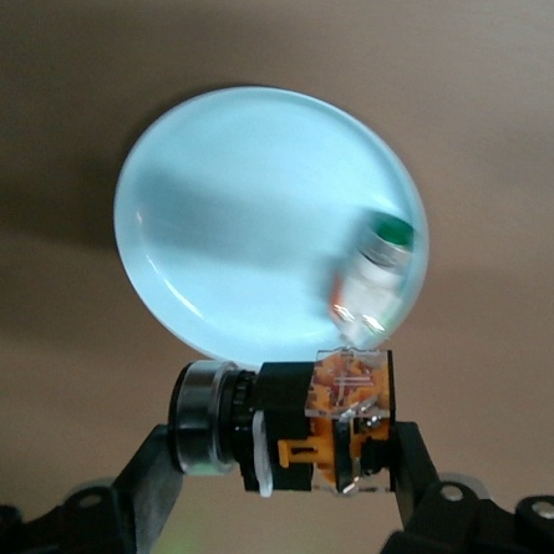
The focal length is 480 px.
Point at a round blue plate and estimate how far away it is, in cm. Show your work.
Position in the image: (248, 187)
Edges: (132, 282), (399, 163)
Apparent size = √((399 - 132)² + (282 - 163)²) = 292 px
Real size ≈ 18.2 cm
Distance from the camera = focal length × real size / apparent size = 480 × 18.2 / 292 = 29.9 cm
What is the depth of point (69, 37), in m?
0.26
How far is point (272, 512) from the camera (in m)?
0.43
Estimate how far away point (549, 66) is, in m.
0.25
